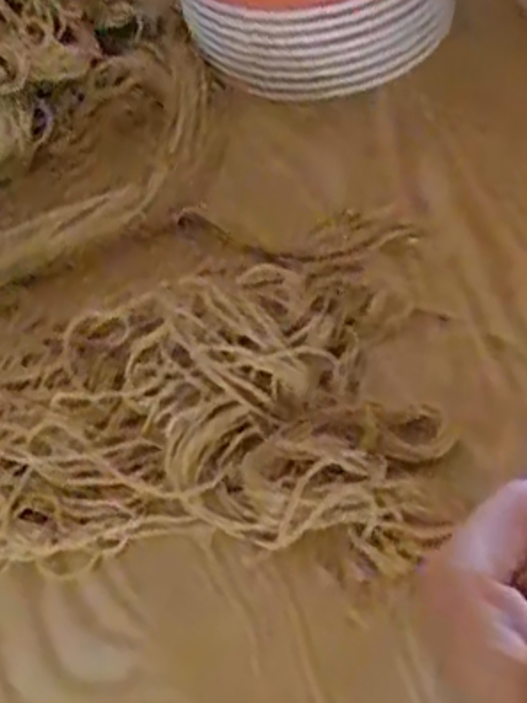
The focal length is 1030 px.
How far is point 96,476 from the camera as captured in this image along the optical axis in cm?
43.1

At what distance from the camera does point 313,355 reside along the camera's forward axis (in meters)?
0.423

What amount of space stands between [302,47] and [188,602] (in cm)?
30.6

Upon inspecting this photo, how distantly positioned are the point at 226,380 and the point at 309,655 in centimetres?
11.3

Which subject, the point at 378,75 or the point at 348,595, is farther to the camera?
the point at 378,75

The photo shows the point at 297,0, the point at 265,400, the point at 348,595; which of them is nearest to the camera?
the point at 348,595

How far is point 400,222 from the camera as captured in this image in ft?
1.622

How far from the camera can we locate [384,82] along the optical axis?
1.852 feet

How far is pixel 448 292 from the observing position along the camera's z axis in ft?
1.527

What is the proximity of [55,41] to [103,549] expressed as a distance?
0.291m

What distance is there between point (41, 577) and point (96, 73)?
0.298 m

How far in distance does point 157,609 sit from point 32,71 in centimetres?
30.7

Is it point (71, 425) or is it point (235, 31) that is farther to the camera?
point (235, 31)

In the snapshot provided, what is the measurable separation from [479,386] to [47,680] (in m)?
0.199

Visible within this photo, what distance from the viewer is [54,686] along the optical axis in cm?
38.6

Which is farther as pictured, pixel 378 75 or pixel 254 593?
pixel 378 75

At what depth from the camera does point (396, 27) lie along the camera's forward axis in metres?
0.547

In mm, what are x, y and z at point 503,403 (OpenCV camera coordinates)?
(99, 22, 423)

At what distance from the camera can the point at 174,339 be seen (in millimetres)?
435

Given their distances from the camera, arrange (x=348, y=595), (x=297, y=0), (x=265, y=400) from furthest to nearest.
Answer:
(x=297, y=0), (x=265, y=400), (x=348, y=595)

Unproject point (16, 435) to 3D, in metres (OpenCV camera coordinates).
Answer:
(-0.101, 0.034, 0.437)

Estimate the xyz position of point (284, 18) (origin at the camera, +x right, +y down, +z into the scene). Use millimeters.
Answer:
(11, -179, 541)

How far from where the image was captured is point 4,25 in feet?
1.811
